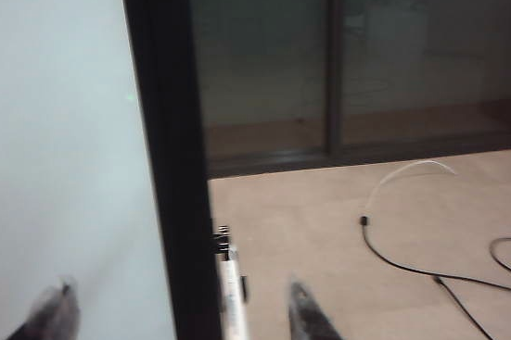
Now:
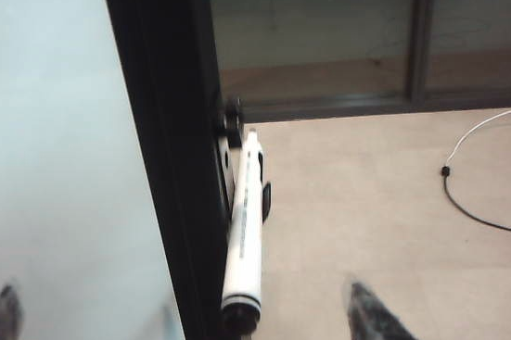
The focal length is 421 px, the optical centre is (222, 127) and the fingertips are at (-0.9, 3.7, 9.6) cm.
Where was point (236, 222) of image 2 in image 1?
[228, 309]
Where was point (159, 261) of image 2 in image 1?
[167, 338]
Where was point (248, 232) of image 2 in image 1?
[238, 315]
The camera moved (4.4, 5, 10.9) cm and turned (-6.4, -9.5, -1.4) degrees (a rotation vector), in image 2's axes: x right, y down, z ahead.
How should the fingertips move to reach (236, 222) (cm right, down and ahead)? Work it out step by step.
Match in image 1: (228, 309)
Lens distortion: small
Without the rotation = (228, 309) rotated by (6.4, 9.5, 1.4) degrees = (293, 259)
Disparity in x = 293 − 236 = 57 px
Pixels from centre = 293 − 222 = 71 px
Depth = (focal length × move right − pixels from centre × move ahead) / disparity = (421 × 4.4 − 71 × 10.9) / 57 = (1852.4 − 773.9) / 57 = 1078.5 / 57 = 18.9 cm
Right of the camera = (x − centre x) × depth / focal length = (236 − 222) × 18.9 / 421 = 0.6 cm
Down from the camera = (y − centre y) × depth / focal length = (222 − 127) × 18.9 / 421 = 4.3 cm
From the fingertips = (right, down, depth) − fingertips = (0.6, 4.3, 18.9) − (-0.9, 3.7, 9.6) = (1.5, 0.6, 9.3) cm
Between the fingers? no
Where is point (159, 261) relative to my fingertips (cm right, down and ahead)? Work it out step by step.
Match in image 1: (167, 338)
Lens distortion: small
Without the rotation = (167, 338) rotated by (6.4, 9.5, 1.4) degrees = (234, 280)
Disparity in x = 234 − 159 = 75 px
Pixels from centre = 234 − 222 = 12 px
Depth = (focal length × move right − pixels from centre × move ahead) / disparity = (421 × 4.4 − 12 × 10.9) / 75 = (1852.4 − 130.8) / 75 = 1721.6 / 75 = 23.0 cm
Right of the camera = (x − centre x) × depth / focal length = (159 − 222) × 23.0 / 421 = -3.4 cm
Down from the camera = (y − centre y) × depth / focal length = (261 − 127) × 23.0 / 421 = 7.3 cm
From the fingertips = (right, down, depth) − fingertips = (-3.4, 7.3, 23.0) − (-0.9, 3.7, 9.6) = (-2.5, 3.6, 13.4) cm
Between the fingers? no
